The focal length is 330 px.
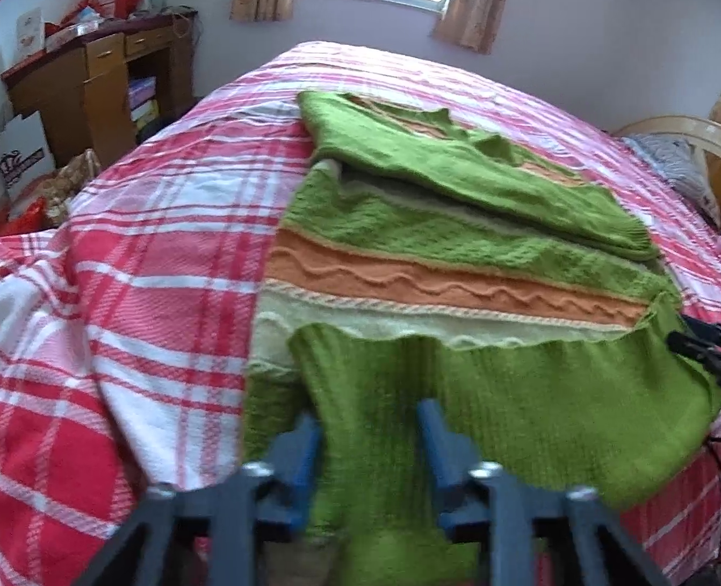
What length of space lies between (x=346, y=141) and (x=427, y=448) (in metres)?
0.200

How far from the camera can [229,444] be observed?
0.112 meters

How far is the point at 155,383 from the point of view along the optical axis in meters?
0.114

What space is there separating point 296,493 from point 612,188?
674 mm

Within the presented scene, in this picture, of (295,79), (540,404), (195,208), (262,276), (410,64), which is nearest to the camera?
(540,404)

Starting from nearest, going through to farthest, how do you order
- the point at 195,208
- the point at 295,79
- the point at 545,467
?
1. the point at 545,467
2. the point at 195,208
3. the point at 295,79

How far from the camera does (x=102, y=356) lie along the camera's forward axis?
10.7 centimetres

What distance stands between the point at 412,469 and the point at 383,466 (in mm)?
11

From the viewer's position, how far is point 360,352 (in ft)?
0.405

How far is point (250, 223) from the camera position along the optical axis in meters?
0.181

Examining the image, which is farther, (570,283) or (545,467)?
(570,283)

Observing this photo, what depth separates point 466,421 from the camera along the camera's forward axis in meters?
0.116

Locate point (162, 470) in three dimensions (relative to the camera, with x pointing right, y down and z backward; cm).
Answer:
(-7.2, 6.1, -8.9)

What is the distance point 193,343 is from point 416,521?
0.382 ft

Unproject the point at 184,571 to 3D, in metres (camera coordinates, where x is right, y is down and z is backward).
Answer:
(-0.041, 0.061, -0.045)

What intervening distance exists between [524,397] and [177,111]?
2.313 m

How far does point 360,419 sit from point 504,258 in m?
0.143

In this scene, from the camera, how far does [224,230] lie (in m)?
0.175

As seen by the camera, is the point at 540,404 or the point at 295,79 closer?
the point at 540,404

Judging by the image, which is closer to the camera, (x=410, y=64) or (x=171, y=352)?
(x=171, y=352)

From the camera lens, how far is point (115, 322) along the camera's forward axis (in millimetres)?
121

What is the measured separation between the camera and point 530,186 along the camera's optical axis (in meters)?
0.257

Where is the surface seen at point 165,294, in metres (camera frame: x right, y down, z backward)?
(-0.096, -0.001, -0.142)
